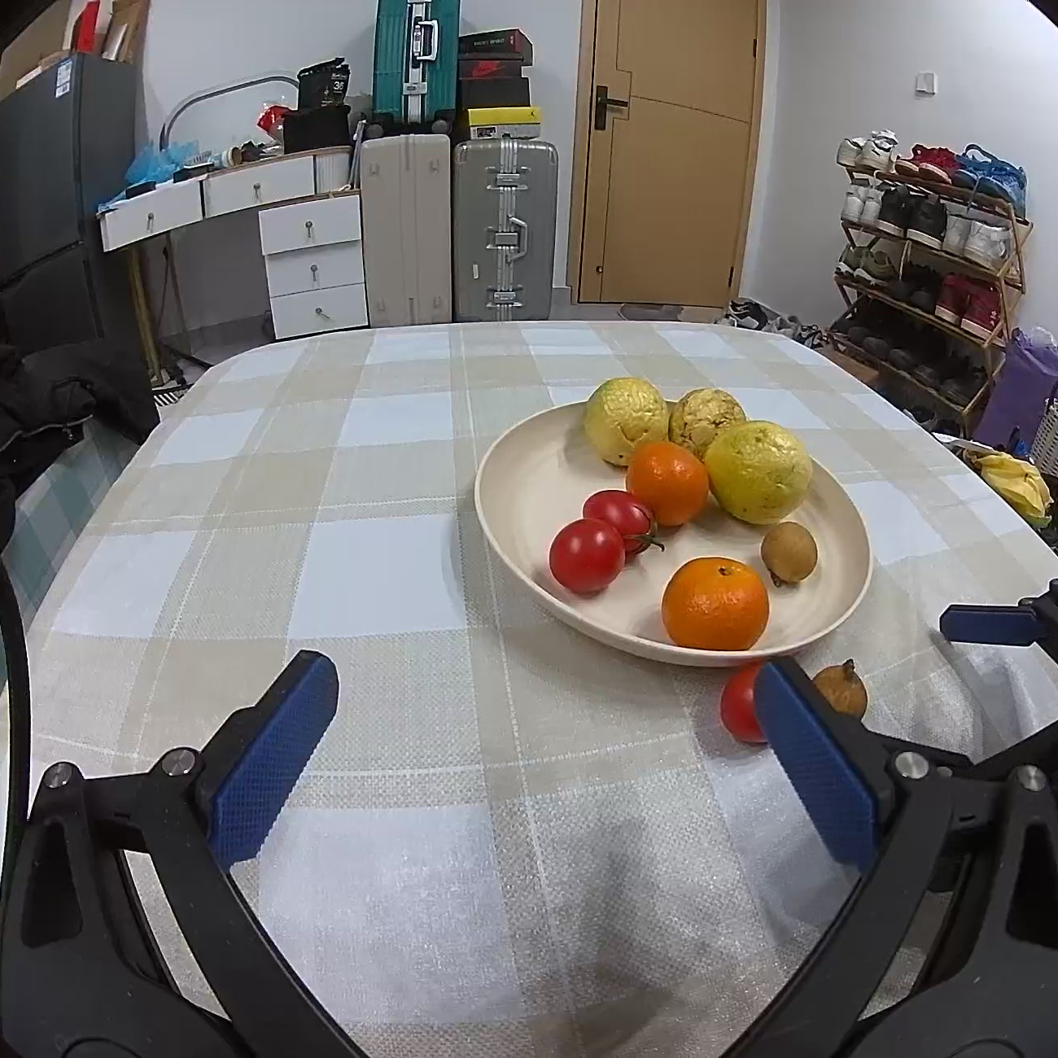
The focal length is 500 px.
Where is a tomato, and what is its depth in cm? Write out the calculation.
Position in the image: (587, 556)
Edges: (559, 583), (614, 528)
Size in the image = √((614 - 559)² + (583 - 528)²) = 78 px
Physical size ≈ 3.5 cm
Depth = focal length × physical size / size in the image = 500 × 3.5 / 78 = 22.4 cm
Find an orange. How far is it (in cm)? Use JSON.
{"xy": [713, 601], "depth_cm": 15.9}
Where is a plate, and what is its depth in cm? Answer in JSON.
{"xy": [537, 475], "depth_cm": 30.3}
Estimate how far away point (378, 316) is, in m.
1.836
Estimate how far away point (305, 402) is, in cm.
40.0
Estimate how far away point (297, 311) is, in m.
1.755
